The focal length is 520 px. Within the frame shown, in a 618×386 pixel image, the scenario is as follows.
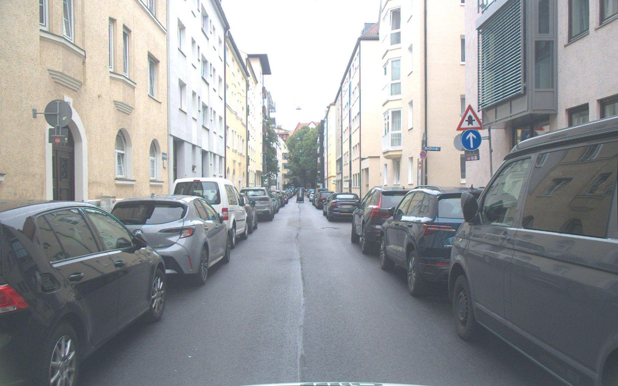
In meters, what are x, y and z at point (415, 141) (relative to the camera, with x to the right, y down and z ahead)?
(5.13, -2.32, 26.26)

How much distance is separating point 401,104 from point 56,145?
67.3 ft

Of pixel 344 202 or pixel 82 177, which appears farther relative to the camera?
pixel 344 202

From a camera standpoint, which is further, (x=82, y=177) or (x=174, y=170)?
(x=174, y=170)

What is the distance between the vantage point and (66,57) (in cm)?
1261

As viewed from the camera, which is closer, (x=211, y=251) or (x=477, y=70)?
(x=211, y=251)

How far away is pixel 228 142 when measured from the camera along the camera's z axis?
144 ft

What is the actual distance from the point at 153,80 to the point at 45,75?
1021cm

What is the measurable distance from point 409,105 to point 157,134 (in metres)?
13.5

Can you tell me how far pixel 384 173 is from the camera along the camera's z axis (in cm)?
3546

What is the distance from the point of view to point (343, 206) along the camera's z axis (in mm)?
25644

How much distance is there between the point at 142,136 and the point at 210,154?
14.6 metres

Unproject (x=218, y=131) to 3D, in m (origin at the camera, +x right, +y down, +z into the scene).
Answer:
(-6.80, -3.99, 37.01)

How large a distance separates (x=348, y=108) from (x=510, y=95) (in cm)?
5058

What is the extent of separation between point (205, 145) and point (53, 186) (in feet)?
63.7

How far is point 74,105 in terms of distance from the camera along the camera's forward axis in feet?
44.1

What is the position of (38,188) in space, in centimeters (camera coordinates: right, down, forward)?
(-611, -3, 1153)

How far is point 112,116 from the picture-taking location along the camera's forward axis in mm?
16115

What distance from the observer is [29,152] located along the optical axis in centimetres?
1112

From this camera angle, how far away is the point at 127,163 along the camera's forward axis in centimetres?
1818

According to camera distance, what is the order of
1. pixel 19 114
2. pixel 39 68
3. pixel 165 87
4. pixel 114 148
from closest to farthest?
pixel 19 114, pixel 39 68, pixel 114 148, pixel 165 87

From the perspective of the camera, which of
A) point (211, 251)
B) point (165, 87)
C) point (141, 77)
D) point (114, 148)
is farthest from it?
point (165, 87)

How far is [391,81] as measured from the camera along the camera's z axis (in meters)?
30.0
